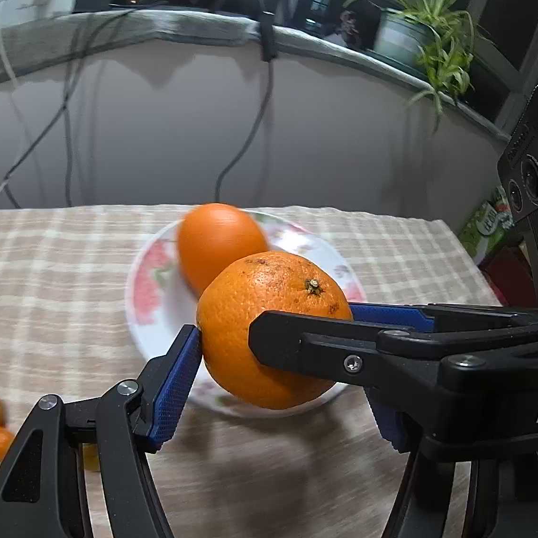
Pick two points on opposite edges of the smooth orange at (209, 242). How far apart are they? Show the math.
Physical span ≈ 6.0 cm
Endpoints: (179, 263), (250, 216)
Span in the image = √((250 − 179)² + (263 − 216)²) = 85 px
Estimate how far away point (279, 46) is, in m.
0.319
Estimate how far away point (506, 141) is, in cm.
52.7
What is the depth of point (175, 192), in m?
0.458
